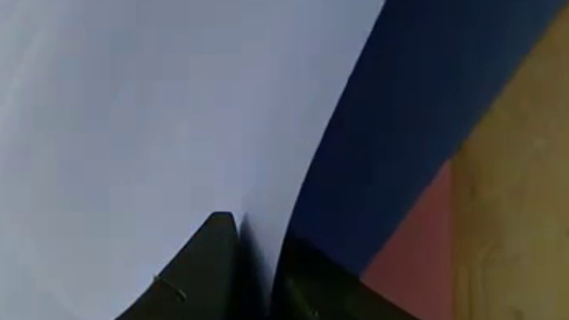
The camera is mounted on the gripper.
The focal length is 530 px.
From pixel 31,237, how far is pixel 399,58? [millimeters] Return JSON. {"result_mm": 148}
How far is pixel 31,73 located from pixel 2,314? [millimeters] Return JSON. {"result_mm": 111}
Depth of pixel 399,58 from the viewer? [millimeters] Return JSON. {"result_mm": 143}
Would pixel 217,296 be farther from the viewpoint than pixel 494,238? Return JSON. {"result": false}
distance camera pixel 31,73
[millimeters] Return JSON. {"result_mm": 234}
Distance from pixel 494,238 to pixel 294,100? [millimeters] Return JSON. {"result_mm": 62}
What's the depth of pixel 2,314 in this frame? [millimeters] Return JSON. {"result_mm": 189}
